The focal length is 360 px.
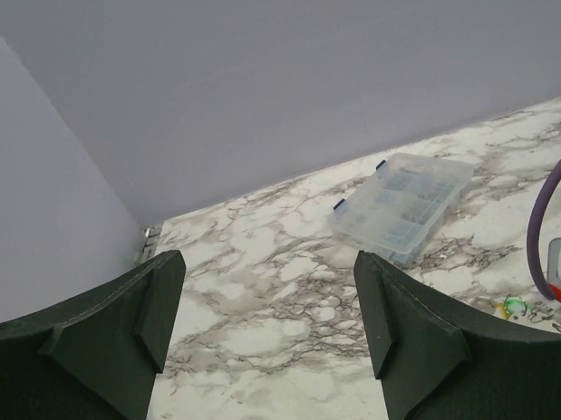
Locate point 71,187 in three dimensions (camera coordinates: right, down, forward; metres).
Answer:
(-0.354, -0.037, 0.601)

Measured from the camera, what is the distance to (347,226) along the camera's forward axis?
50.9 cm

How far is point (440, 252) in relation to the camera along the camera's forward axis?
18.45 inches

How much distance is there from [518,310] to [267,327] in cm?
28.9

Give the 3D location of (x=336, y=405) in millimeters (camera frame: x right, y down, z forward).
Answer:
(57, 198, 355)

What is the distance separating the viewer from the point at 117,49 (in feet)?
1.907

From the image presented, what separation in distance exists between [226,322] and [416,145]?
0.491 metres

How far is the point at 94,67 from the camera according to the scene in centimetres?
59.4

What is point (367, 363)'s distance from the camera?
14.94 inches

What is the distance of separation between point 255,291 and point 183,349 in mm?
123

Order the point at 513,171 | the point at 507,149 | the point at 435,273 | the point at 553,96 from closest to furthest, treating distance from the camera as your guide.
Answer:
the point at 435,273 < the point at 513,171 < the point at 507,149 < the point at 553,96

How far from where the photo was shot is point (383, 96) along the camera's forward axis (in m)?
0.663

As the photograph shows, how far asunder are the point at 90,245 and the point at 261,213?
0.985 feet

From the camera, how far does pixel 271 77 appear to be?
2.058ft

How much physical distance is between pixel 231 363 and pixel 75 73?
0.531 m

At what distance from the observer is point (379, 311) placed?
11.8cm

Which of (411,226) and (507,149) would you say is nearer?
(411,226)

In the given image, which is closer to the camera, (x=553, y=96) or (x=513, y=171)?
(x=513, y=171)

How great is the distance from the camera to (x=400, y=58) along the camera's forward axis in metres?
0.625

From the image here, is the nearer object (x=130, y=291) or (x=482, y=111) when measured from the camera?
(x=130, y=291)

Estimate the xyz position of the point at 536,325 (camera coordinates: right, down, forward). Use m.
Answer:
(0.262, 0.119, 0.356)

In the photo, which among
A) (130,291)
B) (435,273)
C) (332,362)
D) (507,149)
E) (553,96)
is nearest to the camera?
(130,291)

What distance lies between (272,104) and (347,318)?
0.408 meters
